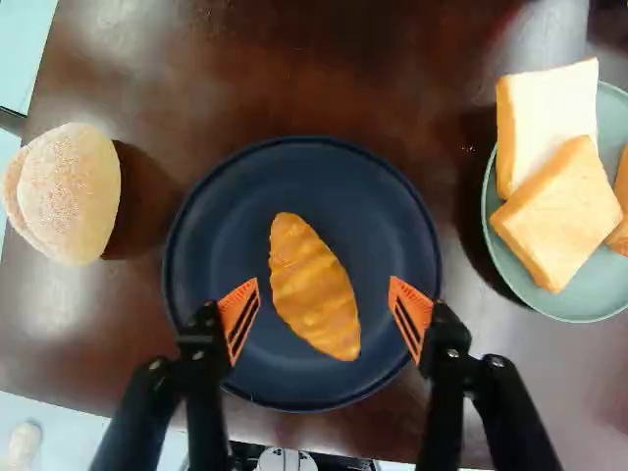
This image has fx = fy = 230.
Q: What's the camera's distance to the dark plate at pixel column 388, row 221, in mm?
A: Around 229 mm.
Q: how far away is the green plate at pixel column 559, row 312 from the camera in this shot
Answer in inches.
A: Around 9.7 in.
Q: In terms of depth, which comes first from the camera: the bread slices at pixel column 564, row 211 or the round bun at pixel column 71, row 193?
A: The round bun.
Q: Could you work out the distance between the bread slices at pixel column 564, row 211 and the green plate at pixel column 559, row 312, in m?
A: Around 0.112 m.
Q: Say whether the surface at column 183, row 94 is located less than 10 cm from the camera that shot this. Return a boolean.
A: False
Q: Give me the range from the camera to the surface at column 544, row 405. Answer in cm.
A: Around 26.7 cm.
